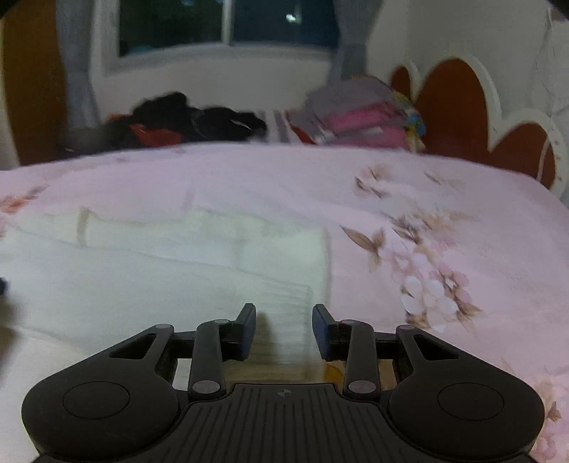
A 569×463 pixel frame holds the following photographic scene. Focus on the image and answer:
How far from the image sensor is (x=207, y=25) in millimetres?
1216

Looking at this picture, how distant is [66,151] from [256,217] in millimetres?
1065

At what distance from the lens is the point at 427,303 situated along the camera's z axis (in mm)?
204

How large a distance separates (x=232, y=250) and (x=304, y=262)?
62mm

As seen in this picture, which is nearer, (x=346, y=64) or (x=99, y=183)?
(x=99, y=183)

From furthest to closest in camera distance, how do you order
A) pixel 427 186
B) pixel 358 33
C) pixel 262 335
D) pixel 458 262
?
pixel 358 33
pixel 427 186
pixel 458 262
pixel 262 335

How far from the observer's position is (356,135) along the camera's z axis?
1.08m

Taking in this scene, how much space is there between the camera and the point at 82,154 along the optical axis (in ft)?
2.56

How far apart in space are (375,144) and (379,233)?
953 millimetres

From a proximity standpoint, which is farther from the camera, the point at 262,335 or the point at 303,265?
the point at 303,265

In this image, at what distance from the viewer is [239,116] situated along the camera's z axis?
1.07m

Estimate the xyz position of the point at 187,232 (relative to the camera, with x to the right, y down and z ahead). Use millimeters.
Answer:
(-92, -14, 237)

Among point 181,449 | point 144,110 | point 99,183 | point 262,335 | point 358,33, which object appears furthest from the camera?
point 358,33

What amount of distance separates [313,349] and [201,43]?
6.172 ft

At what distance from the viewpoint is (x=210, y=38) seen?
1283mm

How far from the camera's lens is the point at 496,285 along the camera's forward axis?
21.8 cm

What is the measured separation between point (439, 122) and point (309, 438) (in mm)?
1415

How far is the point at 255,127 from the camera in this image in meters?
1.14

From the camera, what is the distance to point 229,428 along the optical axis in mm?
43

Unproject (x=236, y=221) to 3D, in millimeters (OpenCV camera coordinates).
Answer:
(-47, -24, 252)

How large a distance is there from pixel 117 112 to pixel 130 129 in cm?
83.3

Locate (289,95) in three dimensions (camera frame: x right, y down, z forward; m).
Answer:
(0.029, -1.005, 1.567)

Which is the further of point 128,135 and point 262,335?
point 128,135
